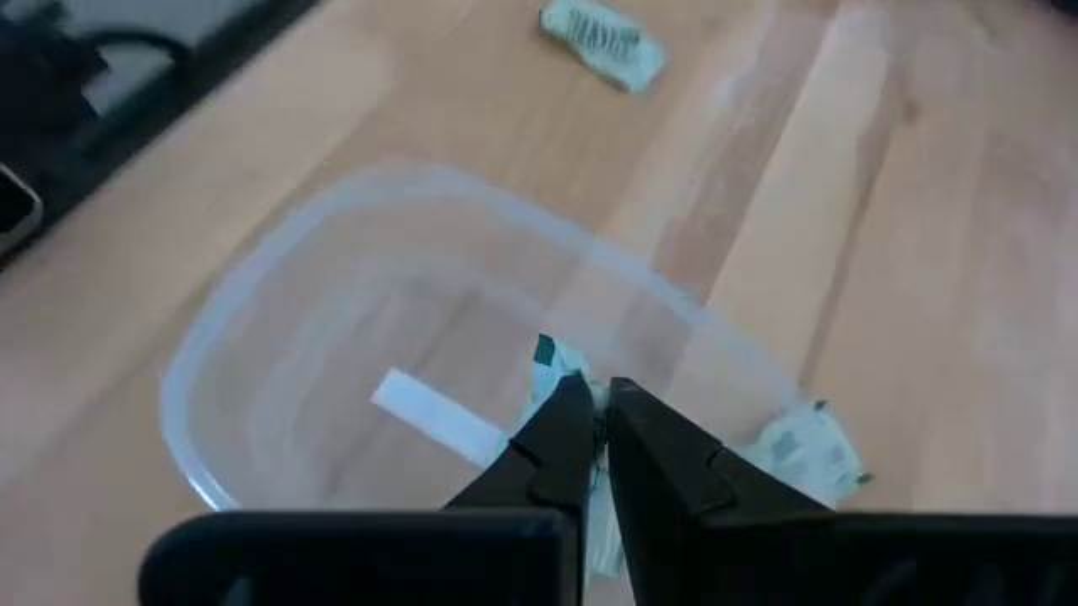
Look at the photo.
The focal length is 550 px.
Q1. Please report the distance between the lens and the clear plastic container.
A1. 16.8 centimeters

